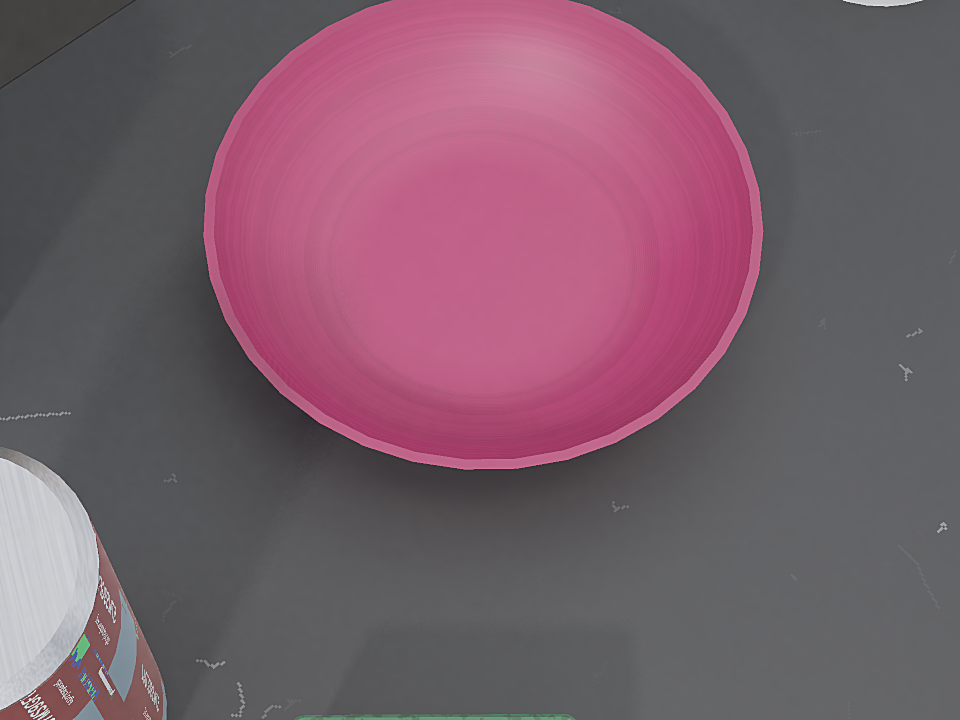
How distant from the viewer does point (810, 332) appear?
22.74 inches

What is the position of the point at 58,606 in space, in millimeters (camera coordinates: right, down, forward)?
(-92, 54, 407)

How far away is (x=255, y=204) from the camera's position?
571mm

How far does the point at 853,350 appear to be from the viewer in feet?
1.887

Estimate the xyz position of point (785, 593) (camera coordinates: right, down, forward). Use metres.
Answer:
(0.088, 0.067, 0.540)

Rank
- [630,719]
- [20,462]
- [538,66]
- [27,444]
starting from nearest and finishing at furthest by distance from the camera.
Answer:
[20,462]
[630,719]
[27,444]
[538,66]

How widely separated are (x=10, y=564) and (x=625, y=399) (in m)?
0.202

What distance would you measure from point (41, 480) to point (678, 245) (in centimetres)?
23.2

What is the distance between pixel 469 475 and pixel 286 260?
0.087m

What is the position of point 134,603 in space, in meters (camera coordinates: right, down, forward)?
(-0.099, 0.070, 0.535)

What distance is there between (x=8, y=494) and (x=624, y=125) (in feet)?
0.834

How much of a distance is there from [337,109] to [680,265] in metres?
0.119

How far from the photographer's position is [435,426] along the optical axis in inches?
21.52

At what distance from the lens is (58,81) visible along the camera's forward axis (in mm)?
614

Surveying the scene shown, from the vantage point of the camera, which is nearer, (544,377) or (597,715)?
(597,715)

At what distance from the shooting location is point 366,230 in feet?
1.924

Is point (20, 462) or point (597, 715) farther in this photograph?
point (597, 715)

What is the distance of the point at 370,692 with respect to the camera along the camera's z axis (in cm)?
52.5

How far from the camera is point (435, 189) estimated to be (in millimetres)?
594

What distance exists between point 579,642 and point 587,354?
9.0 centimetres

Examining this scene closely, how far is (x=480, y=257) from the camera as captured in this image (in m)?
0.583

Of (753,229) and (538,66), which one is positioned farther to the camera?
(538,66)

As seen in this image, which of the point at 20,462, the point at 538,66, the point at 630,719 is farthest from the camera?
the point at 538,66
